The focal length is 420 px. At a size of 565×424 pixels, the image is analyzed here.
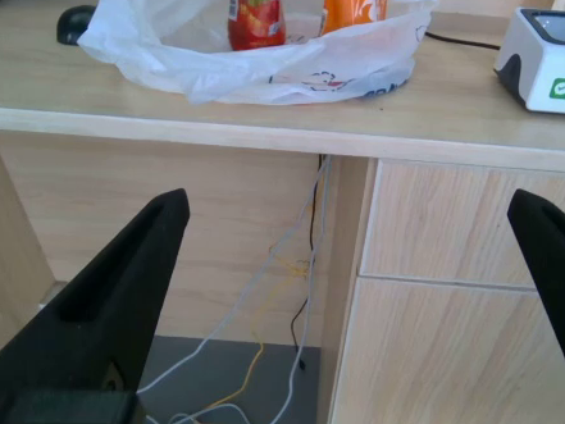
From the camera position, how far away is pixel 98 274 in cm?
9.7

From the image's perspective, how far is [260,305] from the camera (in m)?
1.175

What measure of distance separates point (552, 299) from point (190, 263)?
3.492 feet

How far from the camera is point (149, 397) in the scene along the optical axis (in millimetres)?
1171

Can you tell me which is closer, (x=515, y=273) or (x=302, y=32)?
(x=515, y=273)

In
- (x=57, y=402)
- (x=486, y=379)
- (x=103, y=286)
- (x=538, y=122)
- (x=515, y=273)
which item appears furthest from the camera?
(x=486, y=379)

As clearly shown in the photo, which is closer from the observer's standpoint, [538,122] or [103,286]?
[103,286]

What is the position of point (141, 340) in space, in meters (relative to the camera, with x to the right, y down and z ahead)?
(-0.032, 0.030, 0.100)

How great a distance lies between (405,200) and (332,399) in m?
0.328

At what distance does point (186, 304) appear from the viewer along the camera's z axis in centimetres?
122.3

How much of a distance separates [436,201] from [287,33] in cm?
29.7

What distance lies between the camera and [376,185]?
348mm

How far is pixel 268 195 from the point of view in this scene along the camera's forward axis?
0.949 meters

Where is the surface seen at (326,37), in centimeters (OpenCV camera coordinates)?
(3.7, -14.2, 34.7)

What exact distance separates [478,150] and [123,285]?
11.77 inches

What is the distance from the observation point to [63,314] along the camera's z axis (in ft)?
0.284

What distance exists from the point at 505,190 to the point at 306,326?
0.933 metres

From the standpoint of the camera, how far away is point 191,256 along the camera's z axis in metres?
1.105

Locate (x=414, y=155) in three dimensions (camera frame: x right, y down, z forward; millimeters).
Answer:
(104, -43, 325)

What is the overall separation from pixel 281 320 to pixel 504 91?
0.928 m

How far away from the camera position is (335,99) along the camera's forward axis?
36.5 centimetres

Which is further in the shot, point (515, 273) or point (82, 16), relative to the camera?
point (82, 16)

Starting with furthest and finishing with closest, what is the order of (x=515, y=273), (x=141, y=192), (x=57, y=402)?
(x=141, y=192)
(x=515, y=273)
(x=57, y=402)
